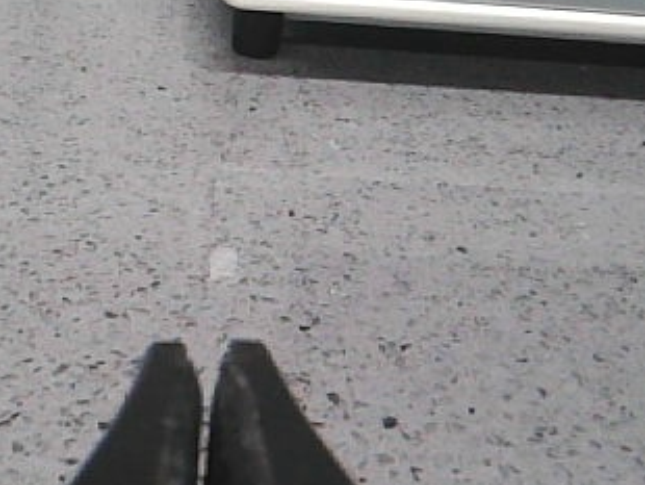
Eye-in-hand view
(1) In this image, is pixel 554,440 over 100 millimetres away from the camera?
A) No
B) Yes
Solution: B)
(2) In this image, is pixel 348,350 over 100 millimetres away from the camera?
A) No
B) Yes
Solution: B)
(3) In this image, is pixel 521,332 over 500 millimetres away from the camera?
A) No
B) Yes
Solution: A)
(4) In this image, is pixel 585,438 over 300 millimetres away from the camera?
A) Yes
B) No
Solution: B)
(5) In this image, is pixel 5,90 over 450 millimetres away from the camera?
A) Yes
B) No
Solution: B)
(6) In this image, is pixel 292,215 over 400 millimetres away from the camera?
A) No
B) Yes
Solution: A)
